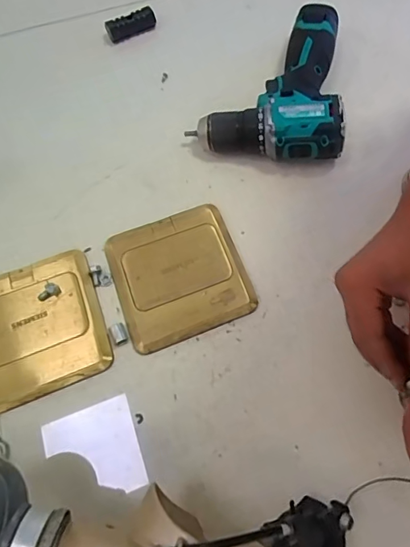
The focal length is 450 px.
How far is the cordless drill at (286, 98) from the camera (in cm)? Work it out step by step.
Edge pixels: (184, 132), (344, 132)
Physical size ≈ 18.1 cm
Size in pixels = 344 - 184 = 160 px
Distance from the camera = focal length · physical size / size in pixels = 450 · 18.1 / 160 = 50.9 cm
